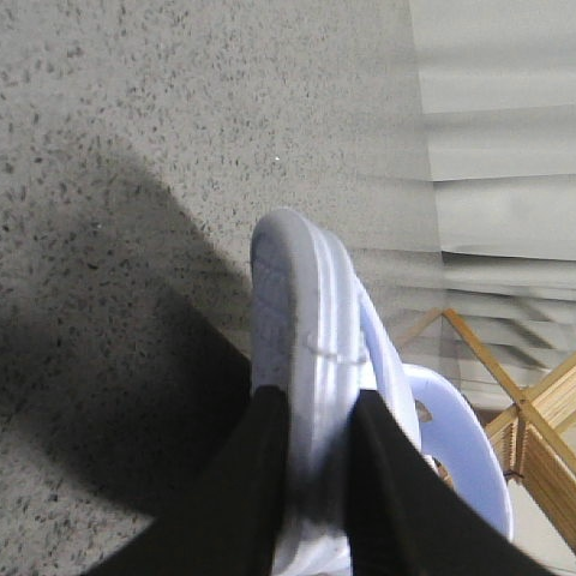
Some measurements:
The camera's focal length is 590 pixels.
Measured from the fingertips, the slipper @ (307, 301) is 2.7 cm away.
